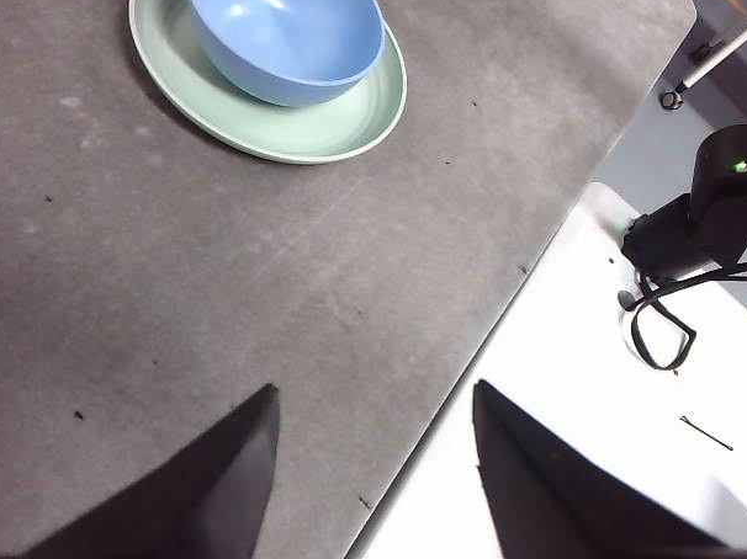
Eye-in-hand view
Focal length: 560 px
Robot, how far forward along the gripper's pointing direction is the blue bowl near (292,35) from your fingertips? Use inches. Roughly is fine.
approximately 14 in
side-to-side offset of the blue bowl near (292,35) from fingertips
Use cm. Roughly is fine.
left by 7 cm
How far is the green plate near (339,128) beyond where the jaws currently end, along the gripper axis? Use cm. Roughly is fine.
approximately 33 cm
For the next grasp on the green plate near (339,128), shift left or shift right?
left
